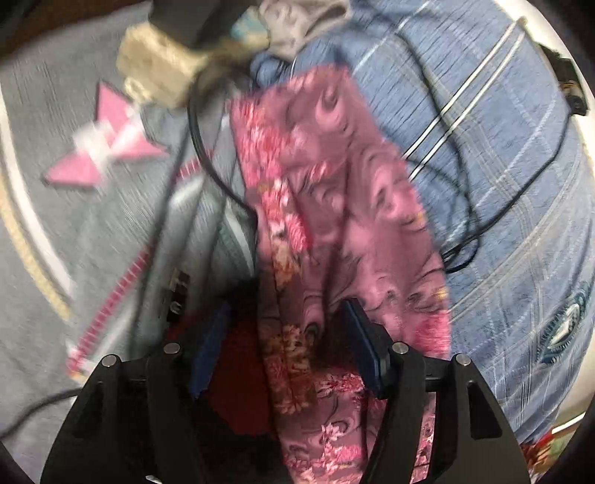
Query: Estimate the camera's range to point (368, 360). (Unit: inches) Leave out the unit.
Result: 2.9
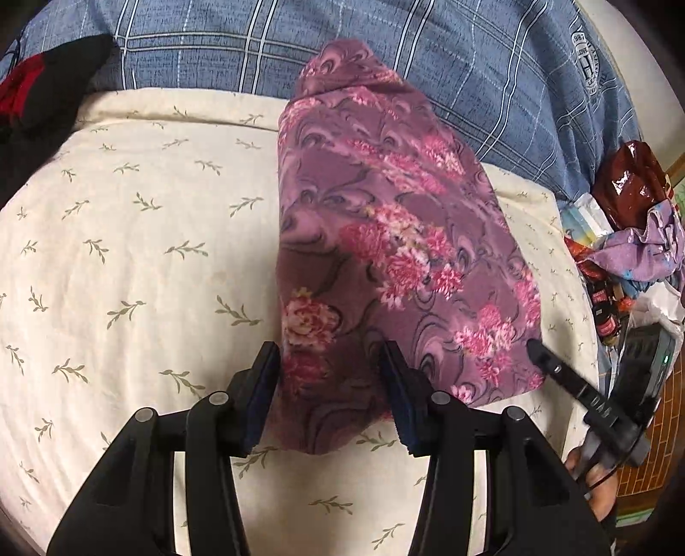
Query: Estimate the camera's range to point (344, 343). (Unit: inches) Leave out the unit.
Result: 4.4
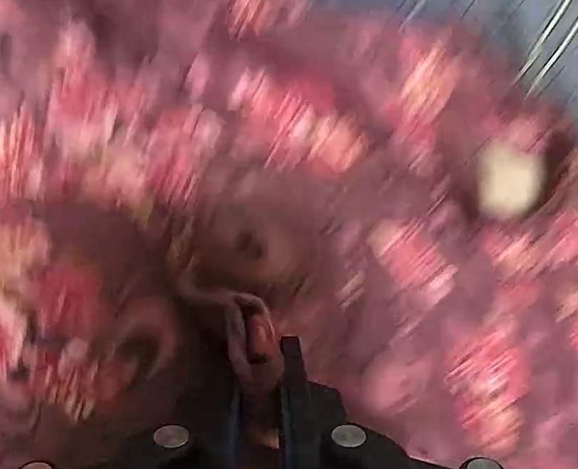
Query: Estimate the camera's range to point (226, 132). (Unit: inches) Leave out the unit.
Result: 6.0
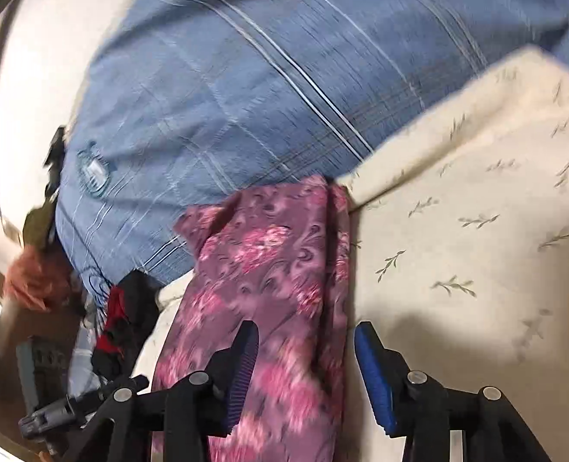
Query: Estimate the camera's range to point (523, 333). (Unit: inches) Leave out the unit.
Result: 3.1
